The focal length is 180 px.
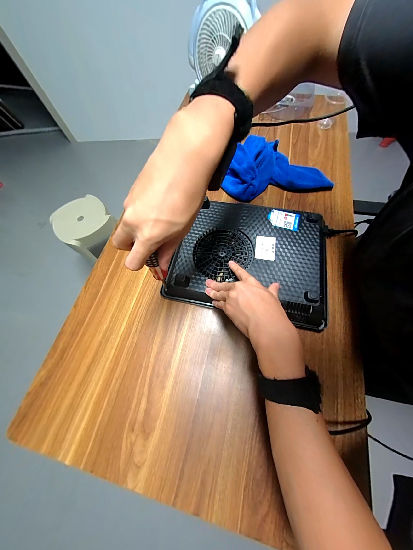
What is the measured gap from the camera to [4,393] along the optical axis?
134.7 centimetres

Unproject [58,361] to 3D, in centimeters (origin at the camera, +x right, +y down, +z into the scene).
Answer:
(-29.3, 17.2, 36.1)

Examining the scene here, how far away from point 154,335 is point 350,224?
54.8 cm

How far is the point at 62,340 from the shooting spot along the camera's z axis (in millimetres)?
379

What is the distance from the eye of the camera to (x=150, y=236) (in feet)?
0.58

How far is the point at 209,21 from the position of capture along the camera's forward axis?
19.99 inches

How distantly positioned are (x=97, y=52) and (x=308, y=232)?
4.543ft

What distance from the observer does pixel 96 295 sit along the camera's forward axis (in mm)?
411

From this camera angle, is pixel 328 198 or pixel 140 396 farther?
pixel 328 198

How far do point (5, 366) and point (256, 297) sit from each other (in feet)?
7.03

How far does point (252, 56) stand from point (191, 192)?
168 millimetres

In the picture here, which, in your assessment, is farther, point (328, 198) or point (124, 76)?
point (124, 76)

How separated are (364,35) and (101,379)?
1.963 feet

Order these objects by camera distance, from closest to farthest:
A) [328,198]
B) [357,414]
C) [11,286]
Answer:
[357,414] → [328,198] → [11,286]

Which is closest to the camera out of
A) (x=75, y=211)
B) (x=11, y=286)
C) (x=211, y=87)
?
(x=211, y=87)

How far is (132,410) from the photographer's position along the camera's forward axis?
32.4cm

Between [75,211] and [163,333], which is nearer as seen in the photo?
[163,333]

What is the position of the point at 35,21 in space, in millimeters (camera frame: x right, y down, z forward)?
(-897, -1332, 957)

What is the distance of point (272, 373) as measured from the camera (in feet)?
0.69

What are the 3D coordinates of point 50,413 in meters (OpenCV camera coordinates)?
(-0.279, 0.248, 0.325)

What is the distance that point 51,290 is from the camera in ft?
5.71

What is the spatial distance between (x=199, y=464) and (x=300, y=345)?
0.26 meters

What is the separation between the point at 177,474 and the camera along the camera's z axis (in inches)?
11.33
